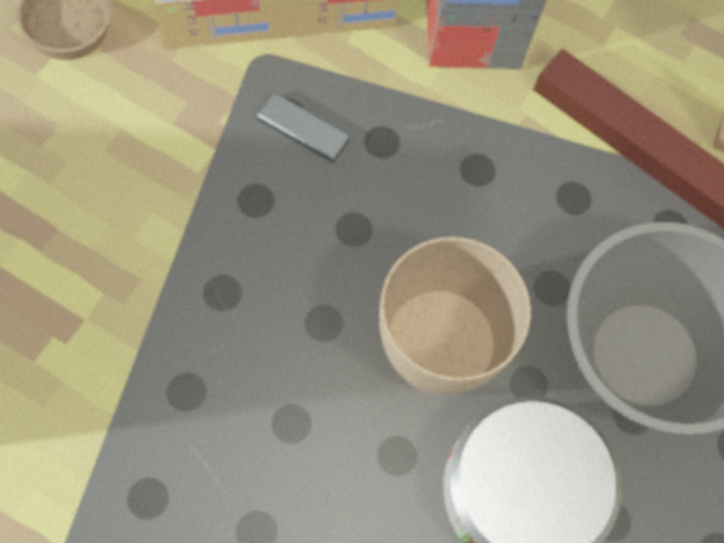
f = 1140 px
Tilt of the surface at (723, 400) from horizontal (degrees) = 68°
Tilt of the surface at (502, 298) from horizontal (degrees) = 82°
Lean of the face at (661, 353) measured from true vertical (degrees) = 90°
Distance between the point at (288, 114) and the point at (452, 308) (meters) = 0.146 meters
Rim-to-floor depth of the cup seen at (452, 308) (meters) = 0.057 meters
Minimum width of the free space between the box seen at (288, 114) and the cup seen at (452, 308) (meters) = 0.089 meters
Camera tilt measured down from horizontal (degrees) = 69°
